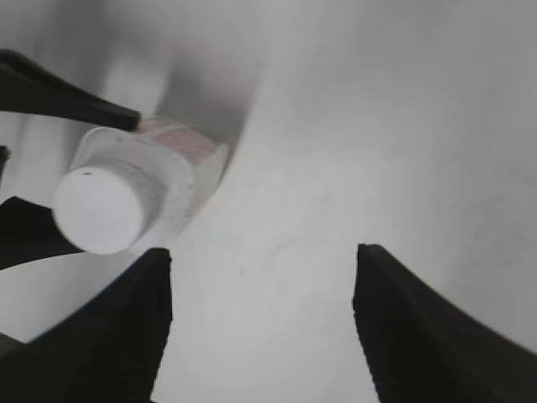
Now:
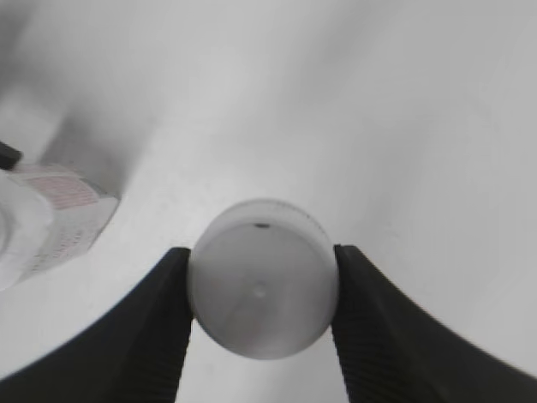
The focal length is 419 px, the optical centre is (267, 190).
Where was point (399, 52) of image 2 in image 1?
out of view
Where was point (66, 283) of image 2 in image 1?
[209, 243]
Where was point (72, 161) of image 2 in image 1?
[188, 118]
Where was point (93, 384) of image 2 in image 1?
on the gripper
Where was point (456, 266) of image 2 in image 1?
out of view
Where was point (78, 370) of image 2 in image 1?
on the gripper
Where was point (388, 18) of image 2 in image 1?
out of view
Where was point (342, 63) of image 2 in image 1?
out of view
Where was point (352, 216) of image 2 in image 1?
out of view
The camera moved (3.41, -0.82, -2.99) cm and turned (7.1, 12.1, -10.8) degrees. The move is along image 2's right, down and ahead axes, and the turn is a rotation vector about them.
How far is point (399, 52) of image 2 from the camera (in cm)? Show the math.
Same point in image 1: out of view, so can't triangulate
Estimated depth ≈ 29.6 cm
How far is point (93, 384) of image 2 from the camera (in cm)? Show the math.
Same point in image 1: it moves with the camera, so can't triangulate
Estimated depth ≈ 6.1 cm
